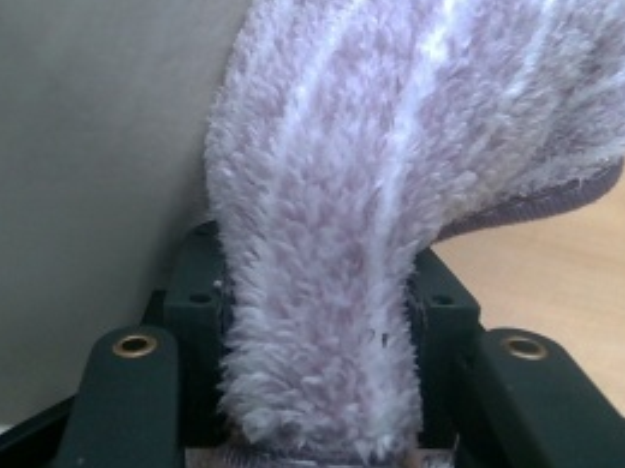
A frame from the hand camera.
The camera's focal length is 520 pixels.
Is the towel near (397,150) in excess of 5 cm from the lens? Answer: Yes
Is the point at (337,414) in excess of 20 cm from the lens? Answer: No
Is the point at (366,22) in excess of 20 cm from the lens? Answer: No
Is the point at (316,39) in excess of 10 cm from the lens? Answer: No
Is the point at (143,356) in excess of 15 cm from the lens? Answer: No
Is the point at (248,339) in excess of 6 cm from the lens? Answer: Yes
